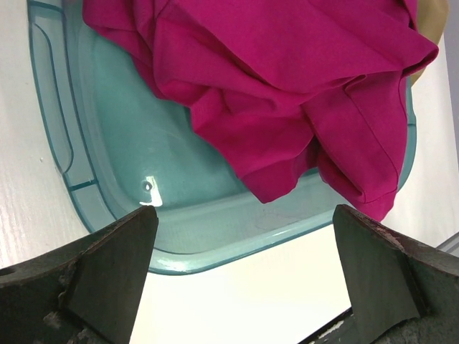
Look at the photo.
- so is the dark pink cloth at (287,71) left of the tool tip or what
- no
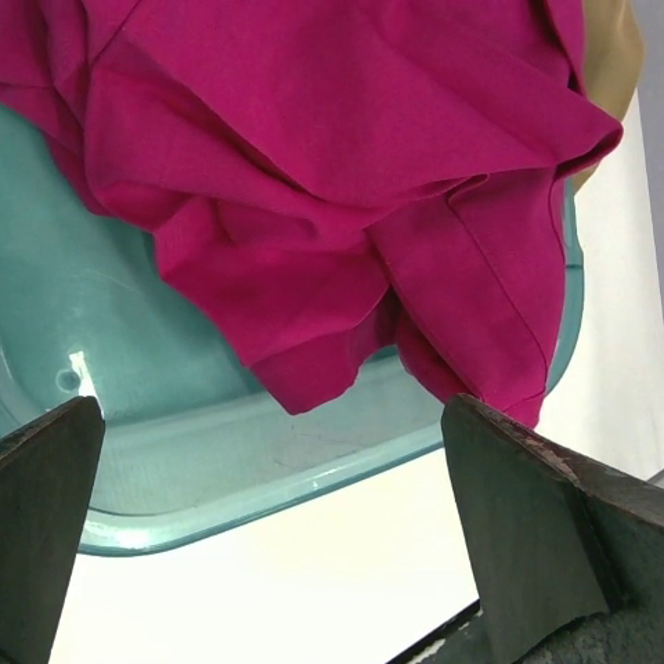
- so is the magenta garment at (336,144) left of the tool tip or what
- no
